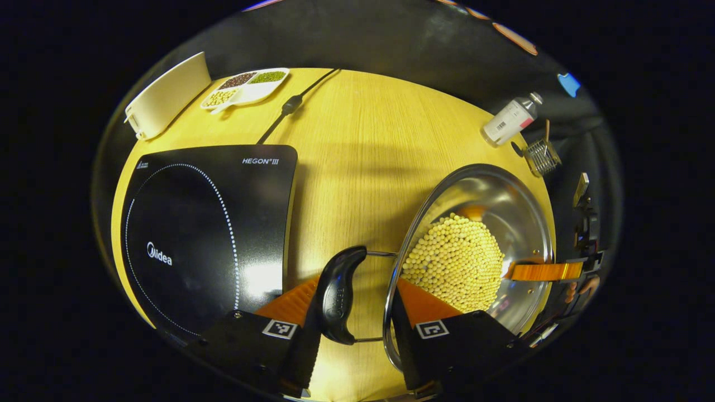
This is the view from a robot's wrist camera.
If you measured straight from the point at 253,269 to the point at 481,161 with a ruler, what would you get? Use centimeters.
37.1 centimeters

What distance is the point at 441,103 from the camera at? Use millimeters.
305 millimeters

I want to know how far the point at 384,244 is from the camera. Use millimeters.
177 millimeters

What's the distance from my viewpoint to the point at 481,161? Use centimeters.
26.7 centimeters

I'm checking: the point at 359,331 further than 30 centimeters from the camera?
no

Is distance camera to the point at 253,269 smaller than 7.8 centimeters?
no

